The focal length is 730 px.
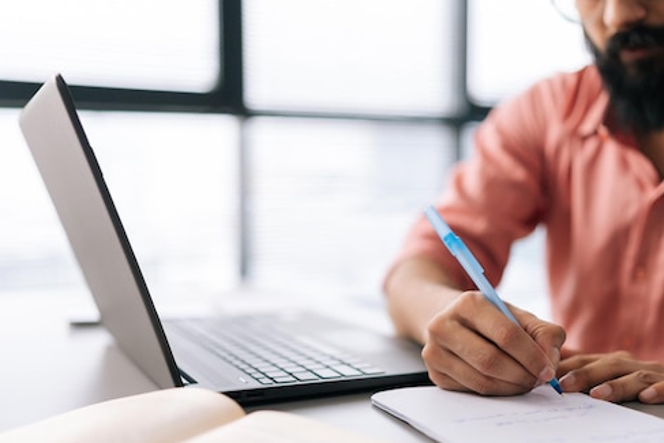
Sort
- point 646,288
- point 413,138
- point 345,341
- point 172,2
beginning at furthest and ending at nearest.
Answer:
1. point 413,138
2. point 172,2
3. point 646,288
4. point 345,341

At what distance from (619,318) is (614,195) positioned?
199 millimetres

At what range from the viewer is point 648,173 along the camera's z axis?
1142 millimetres

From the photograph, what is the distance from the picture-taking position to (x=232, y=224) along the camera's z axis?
255cm

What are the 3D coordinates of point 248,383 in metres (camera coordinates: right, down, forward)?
(-0.07, 0.15, 0.66)

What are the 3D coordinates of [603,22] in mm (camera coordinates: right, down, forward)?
(423, -310, 1140)

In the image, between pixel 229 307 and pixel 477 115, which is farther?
pixel 477 115

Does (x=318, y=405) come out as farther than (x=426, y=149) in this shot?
No

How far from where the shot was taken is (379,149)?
2.86 m

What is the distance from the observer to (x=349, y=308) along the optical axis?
1.20 meters

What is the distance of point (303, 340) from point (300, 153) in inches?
72.6

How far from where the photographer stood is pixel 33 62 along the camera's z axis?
2.22 metres

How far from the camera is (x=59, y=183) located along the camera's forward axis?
2.52 ft

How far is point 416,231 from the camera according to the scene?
46.1 inches

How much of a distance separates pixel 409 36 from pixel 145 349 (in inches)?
92.6

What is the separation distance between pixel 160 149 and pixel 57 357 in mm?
1632

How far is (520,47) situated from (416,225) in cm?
211

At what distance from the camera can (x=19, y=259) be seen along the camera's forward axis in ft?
7.47

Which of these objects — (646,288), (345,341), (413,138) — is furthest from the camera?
(413,138)

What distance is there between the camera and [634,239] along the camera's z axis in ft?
3.76

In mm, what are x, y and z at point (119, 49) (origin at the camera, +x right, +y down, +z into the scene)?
(-664, -536, 2330)

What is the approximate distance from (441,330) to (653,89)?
0.72 m
